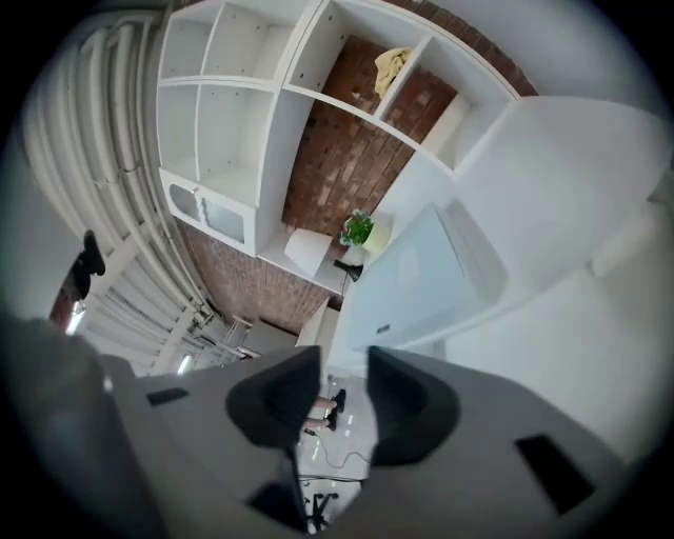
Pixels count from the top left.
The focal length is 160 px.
The range from the camera to the spot at (249, 167) is 25 inches.
The spot at (412, 285) is at a depth of 10 inches.
The range from the camera to the spot at (206, 311) is 94 inches.
The spot at (206, 311) and the spot at (221, 306) sit about 12 inches from each other.
The estimated depth of the spot at (301, 246) from the camera is 26 inches.
Of the spot at (409, 206) and the spot at (221, 306), the more remote from the camera is the spot at (221, 306).
By my estimate, the spot at (259, 170) is 17 inches from the camera.
